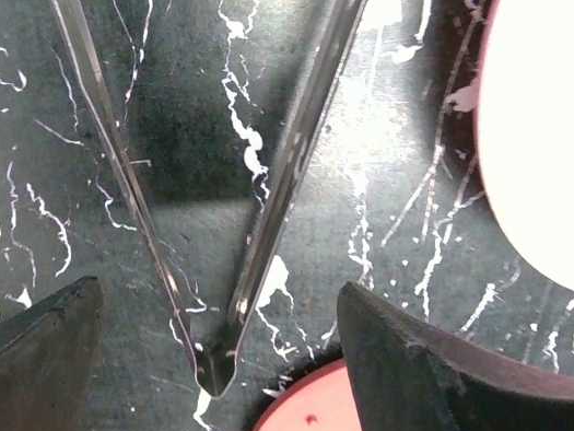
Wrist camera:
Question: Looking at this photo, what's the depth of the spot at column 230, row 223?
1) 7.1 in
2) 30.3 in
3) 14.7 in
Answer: 1

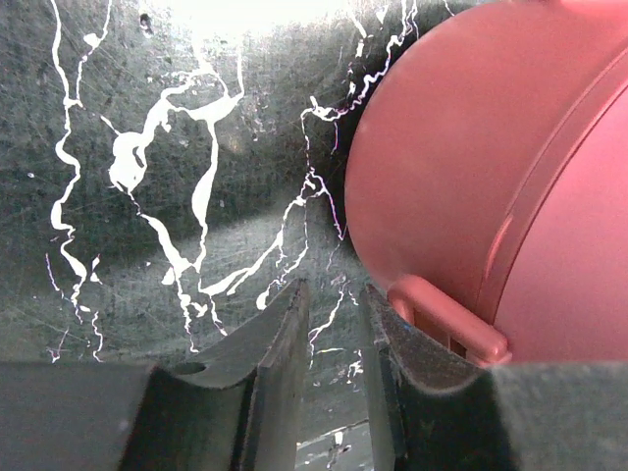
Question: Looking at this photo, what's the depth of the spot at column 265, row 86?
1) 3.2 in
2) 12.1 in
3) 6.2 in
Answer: 3

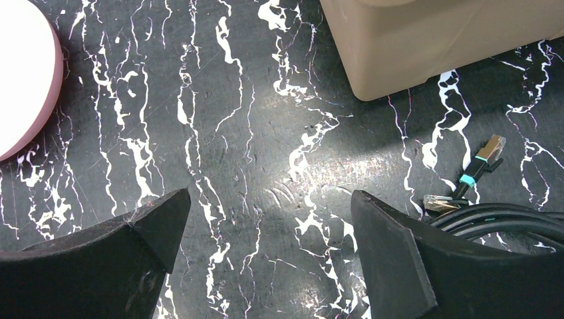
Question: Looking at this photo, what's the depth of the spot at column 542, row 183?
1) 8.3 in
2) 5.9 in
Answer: 1

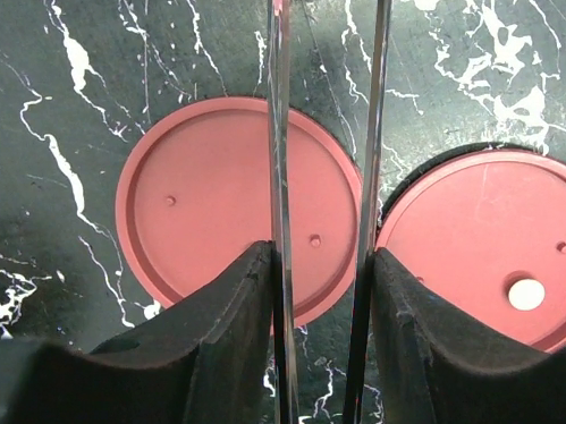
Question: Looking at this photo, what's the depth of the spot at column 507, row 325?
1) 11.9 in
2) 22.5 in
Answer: 1

